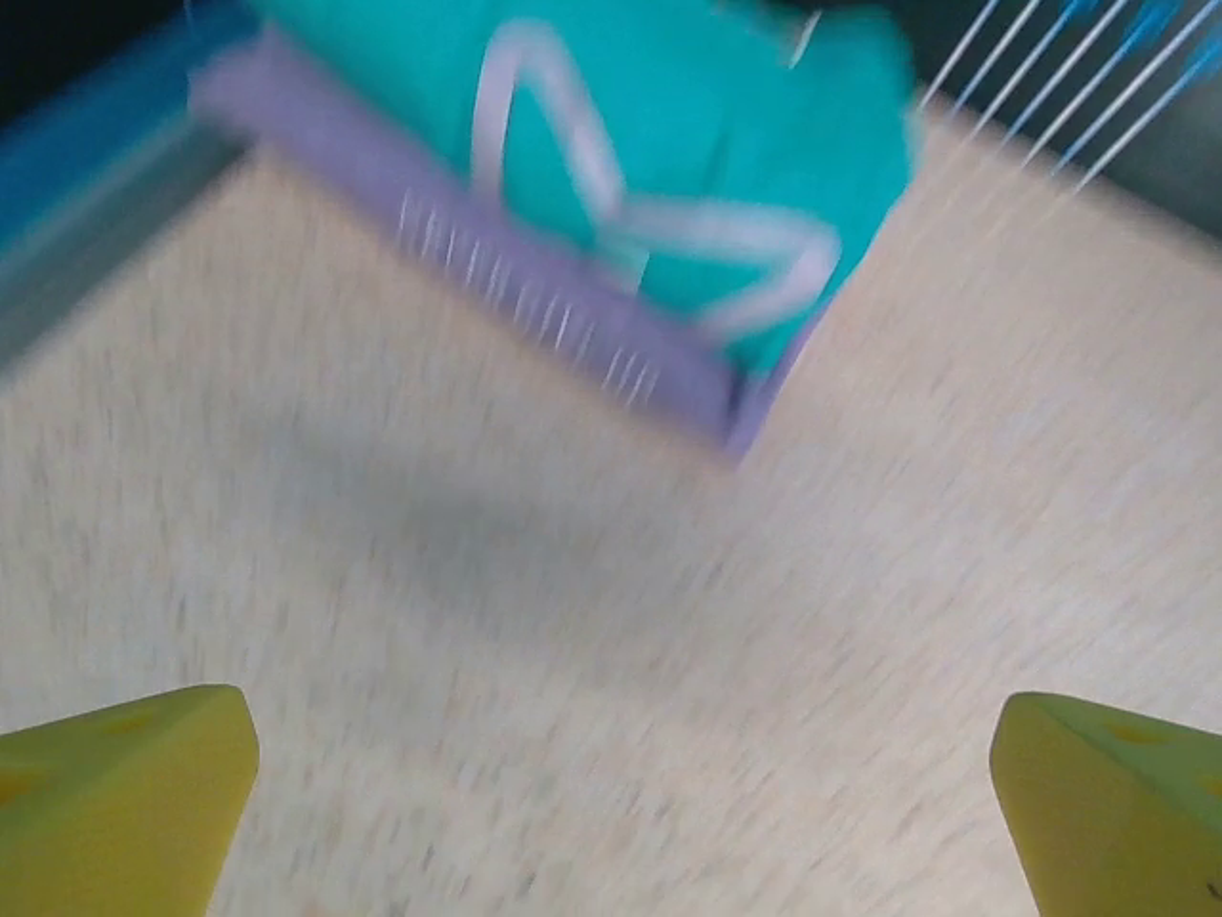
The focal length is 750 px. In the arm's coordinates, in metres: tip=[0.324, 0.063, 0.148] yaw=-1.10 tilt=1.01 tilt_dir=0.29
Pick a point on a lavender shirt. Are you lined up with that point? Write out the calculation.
Lavender shirt: at (554, 316)
Spot straight below the gripper: (484, 810)
Error right in the image: about 0.007 m
Error up in the image: about 0.165 m
Image right, in the arm's axes = (cos(yaw), sin(yaw)) = (cos(-1.10), sin(-1.10)) = (0.454, -0.891)
Image up, in the arm's axes = (-sin(yaw), cos(yaw)) = (0.891, 0.454)
Move = error right * image right + error up * image up = 0.007 * (0.454, -0.891) + 0.165 * (0.891, 0.454) = (0.150, 0.069) m
New position = tip + move = (0.324, 0.063) + (0.150, 0.069) = (0.474, 0.132) m
Distance to move = sqrt(0.150^2 + 0.069^2) = 0.165 m
Lined up (within 0.02 m)? 0.165 >= 0.02, so no
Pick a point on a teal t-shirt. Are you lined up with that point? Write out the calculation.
Teal t-shirt: at (659, 134)
Spot straight below the gripper: (484, 810)
Error right in the image: about 0.029 m
Error up in the image: about 0.197 m
Image right, in the arm's axes = (cos(yaw), sin(yaw)) = (cos(-1.10), sin(-1.10)) = (0.454, -0.891)
Image up, in the arm's axes = (-sin(yaw), cos(yaw)) = (0.891, 0.454)
Move = error right * image right + error up * image up = 0.029 * (0.454, -0.891) + 0.197 * (0.891, 0.454) = (0.189, 0.064) m
New position = tip + move = (0.324, 0.063) + (0.189, 0.064) = (0.513, 0.127) m
Distance to move = sqrt(0.189^2 + 0.064^2) = 0.200 m
Lined up (within 0.02 m)? 0.200 >= 0.02, so no
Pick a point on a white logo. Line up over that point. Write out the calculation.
White logo: at (631, 220)
Spot straight below the gripper: (484, 810)
Error right in the image: about 0.025 m
Error up in the image: about 0.179 m
Image right, in the arm's axes = (cos(yaw), sin(yaw)) = (cos(-1.10), sin(-1.10)) = (0.454, -0.891)
Image up, in the arm's axes = (-sin(yaw), cos(yaw)) = (0.891, 0.454)
Move = error right * image right + error up * image up = 0.025 * (0.454, -0.891) + 0.179 * (0.891, 0.454) = (0.171, 0.059) m
New position = tip + move = (0.324, 0.063) + (0.171, 0.059) = (0.495, 0.122) m
Distance to move = sqrt(0.171^2 + 0.059^2) = 0.181 m
Lined up already (within 0.02 m)? 0.181 >= 0.02, so no
